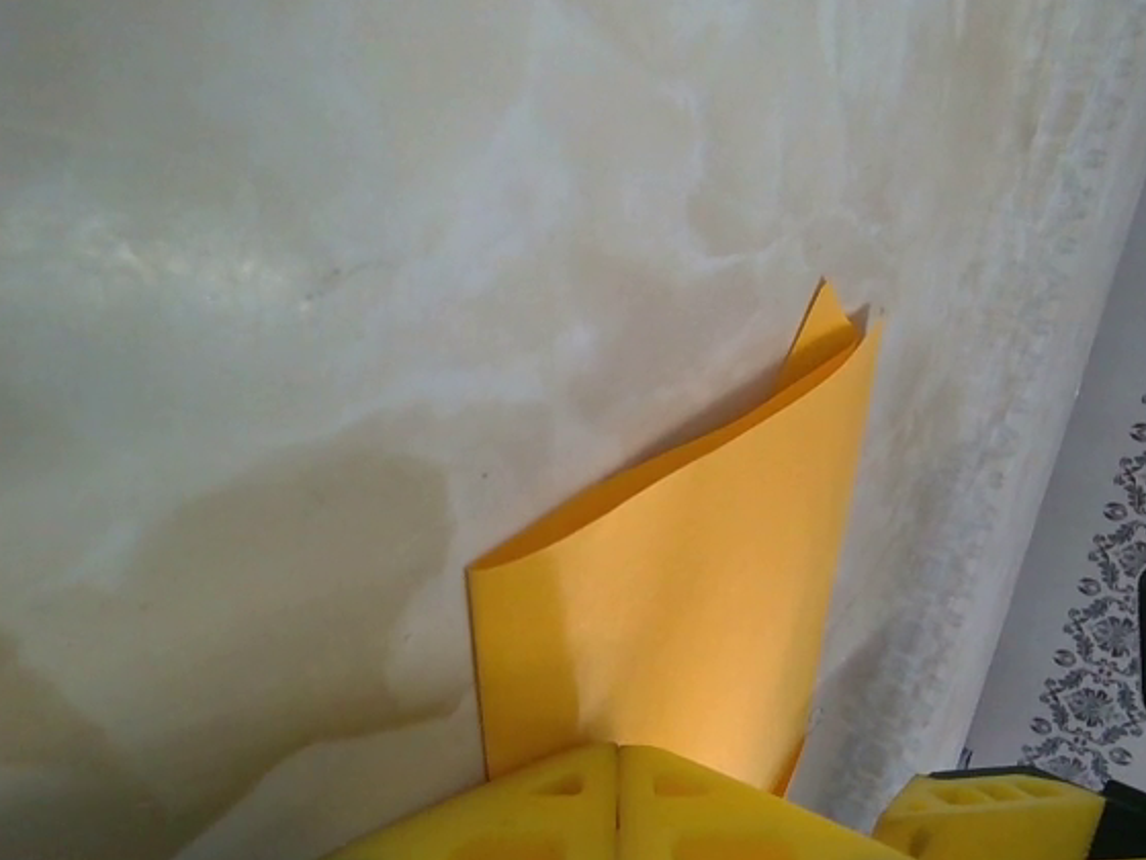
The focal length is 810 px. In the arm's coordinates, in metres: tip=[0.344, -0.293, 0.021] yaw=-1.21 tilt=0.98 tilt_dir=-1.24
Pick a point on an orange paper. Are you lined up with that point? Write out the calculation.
Orange paper: pixel (653, 613)
Going straight down, the gripper lands at: (575, 764)
Error right in the picture: about 0.013 m
Error up in the picture: about 0.015 m
Picture right, in the arm's axes = (cos(yaw), sin(yaw)) = (cos(-1.21), sin(-1.21)) = (0.353, -0.936)
Picture up, in the arm's axes = (-sin(yaw), cos(yaw)) = (0.936, 0.353)
Move = error right * picture right + error up * picture up = 0.013 * (0.353, -0.936) + 0.015 * (0.936, 0.353) = (0.019, -0.007) m
Goal = tip + move = (0.344, -0.293) + (0.019, -0.007) = (0.363, -0.300) m
Length of the move = sqrt(0.019^2 + (-0.007)^2) = 0.02025 m
Lined up (within 0.02 m)? 0.02025 >= 0.02, so no
